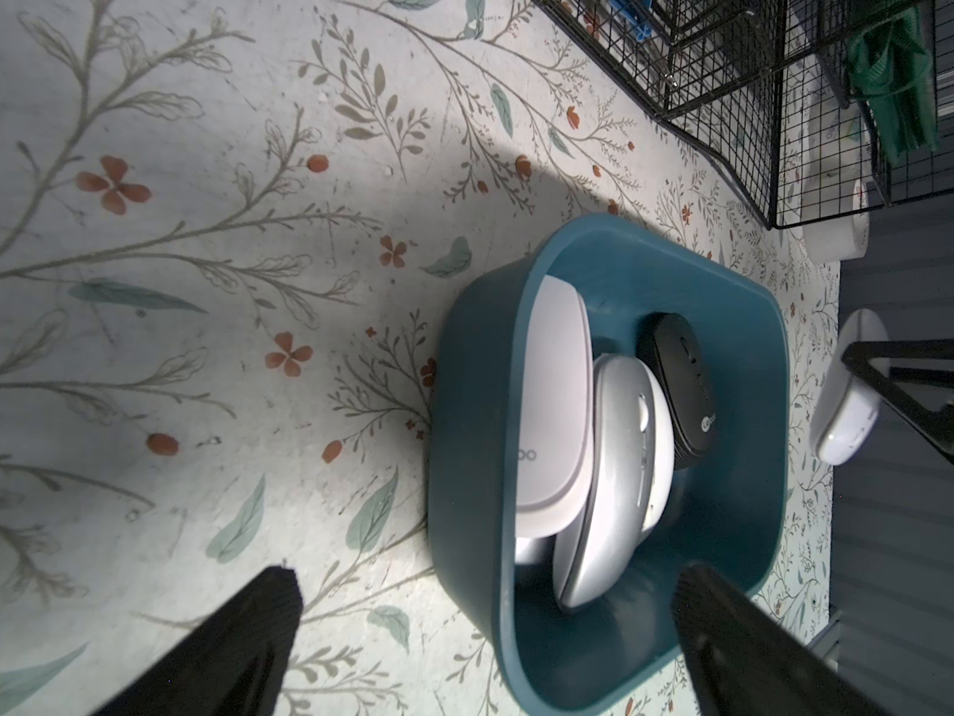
Prompt: What lateral correction lines the TCP up with the grey mouse near <595, 545>? Use a full sentence.
Response: The arm's lateral step to align the jaws with the grey mouse near <595, 545> is 4.8 cm right.

Prompt: How far are the gripper fingertips from the teal storage box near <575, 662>? Use a full sentence.
Response: The distance from the fingertips to the teal storage box is 9.2 cm.

Prompt: Along the line the hand is pointing, how far ahead of the fingertips does the grey mouse near <595, 545> lie? Use a full sentence.
Response: Along the tool axis, the grey mouse near <595, 545> sits beyond the tool tip by 5.2 cm.

